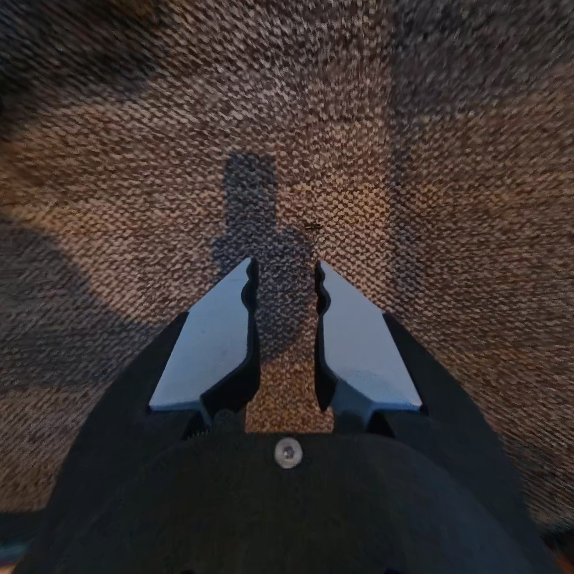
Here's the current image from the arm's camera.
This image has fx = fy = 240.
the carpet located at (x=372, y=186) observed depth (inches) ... 9.5
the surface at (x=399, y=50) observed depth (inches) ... 8.5
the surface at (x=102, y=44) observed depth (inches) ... 8.4
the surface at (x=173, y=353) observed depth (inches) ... 3.0
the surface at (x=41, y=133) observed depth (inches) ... 9.0
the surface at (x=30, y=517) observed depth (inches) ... 12.8
